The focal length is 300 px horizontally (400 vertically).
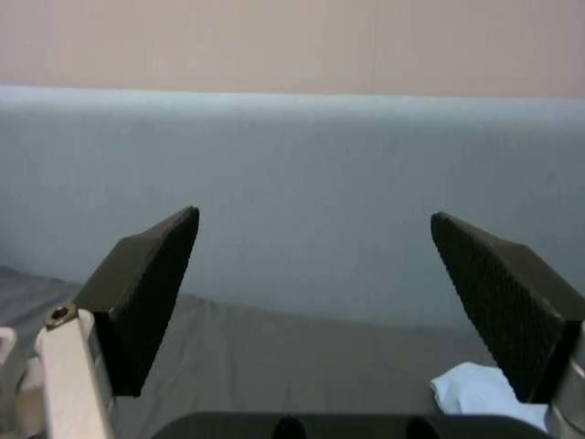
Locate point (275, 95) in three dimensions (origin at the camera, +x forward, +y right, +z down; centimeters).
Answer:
(63.7, -3.2, -20.4)

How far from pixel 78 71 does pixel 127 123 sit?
0.922 feet

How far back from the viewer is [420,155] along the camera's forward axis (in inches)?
23.94

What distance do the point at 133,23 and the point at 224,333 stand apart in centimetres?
60.5

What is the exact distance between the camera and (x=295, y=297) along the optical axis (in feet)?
2.362

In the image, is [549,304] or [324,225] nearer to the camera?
[549,304]

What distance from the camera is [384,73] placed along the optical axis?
66.9cm

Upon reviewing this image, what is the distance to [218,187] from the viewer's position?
68.2 centimetres

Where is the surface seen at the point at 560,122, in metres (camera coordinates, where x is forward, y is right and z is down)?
(0.562, 0.517, -0.143)

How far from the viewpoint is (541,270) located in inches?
3.38

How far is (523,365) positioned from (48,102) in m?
0.889

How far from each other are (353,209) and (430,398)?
1.011ft

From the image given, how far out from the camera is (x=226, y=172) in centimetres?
66.7

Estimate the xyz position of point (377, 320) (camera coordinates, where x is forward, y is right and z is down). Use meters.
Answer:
(0.698, 0.207, 0.174)

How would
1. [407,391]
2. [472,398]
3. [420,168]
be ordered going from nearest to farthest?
[472,398], [407,391], [420,168]

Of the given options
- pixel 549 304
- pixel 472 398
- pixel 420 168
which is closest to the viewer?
pixel 549 304

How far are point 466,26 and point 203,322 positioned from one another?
739 mm

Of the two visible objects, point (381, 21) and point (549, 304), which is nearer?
point (549, 304)

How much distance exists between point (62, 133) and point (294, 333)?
0.646m

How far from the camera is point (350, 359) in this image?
1.745 feet

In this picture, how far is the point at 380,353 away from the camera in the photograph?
0.546 metres

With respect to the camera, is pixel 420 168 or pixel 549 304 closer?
pixel 549 304

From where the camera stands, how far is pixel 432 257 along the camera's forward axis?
0.646 metres
